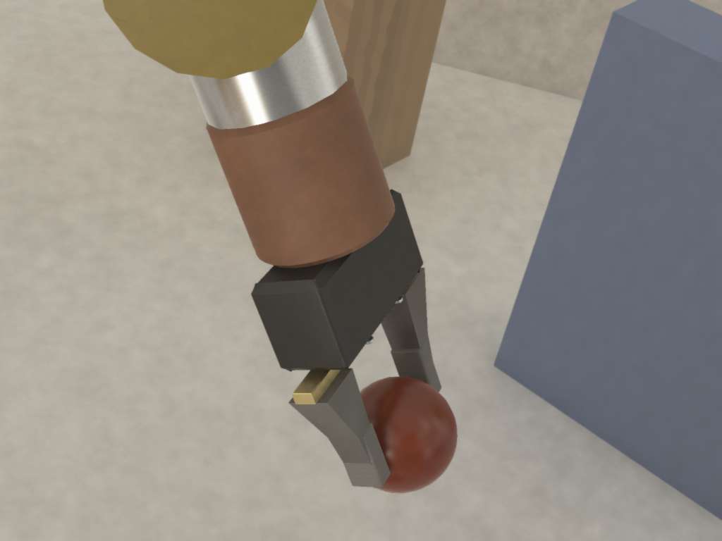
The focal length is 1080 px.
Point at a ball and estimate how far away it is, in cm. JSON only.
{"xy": [411, 431], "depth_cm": 50.3}
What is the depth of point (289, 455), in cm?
222.9
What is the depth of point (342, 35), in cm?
264.6
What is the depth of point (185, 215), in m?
2.805
